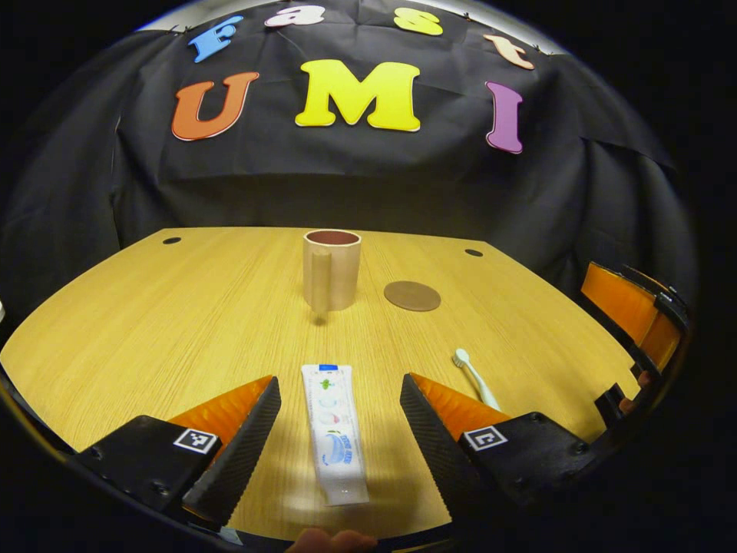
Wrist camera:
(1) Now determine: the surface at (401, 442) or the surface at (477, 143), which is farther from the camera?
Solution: the surface at (477, 143)
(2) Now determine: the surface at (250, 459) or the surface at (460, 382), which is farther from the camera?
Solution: the surface at (460, 382)
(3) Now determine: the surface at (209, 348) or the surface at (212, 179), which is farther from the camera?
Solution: the surface at (212, 179)
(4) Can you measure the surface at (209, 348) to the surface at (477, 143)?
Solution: around 796 mm
